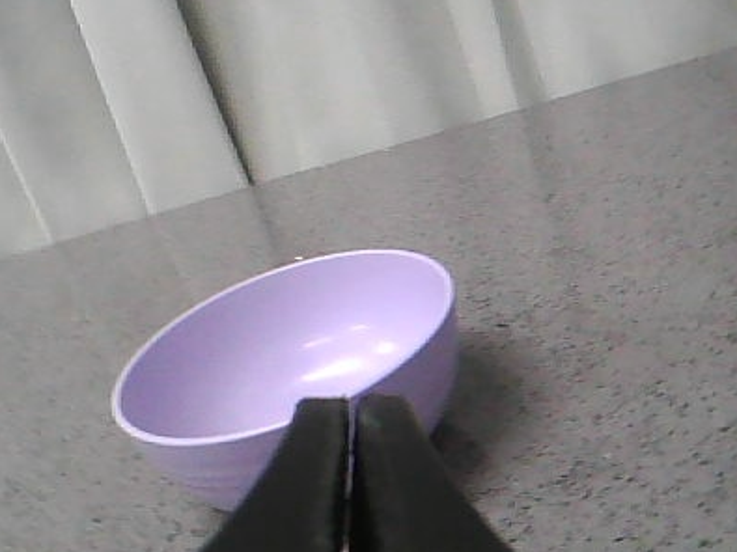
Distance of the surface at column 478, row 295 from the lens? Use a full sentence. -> From the lens, the surface at column 478, row 295 is about 45.9 centimeters away.
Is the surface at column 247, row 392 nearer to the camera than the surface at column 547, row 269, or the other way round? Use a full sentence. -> Of the surface at column 547, row 269 and the surface at column 247, row 392, the one in front from the camera's view is the surface at column 247, row 392.
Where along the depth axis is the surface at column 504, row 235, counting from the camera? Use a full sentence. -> Seen from the camera, the surface at column 504, row 235 lies at a depth of 51.8 centimeters.
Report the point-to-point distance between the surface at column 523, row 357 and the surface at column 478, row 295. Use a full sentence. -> The actual distance between the surface at column 523, row 357 and the surface at column 478, row 295 is close to 7.2 centimeters.
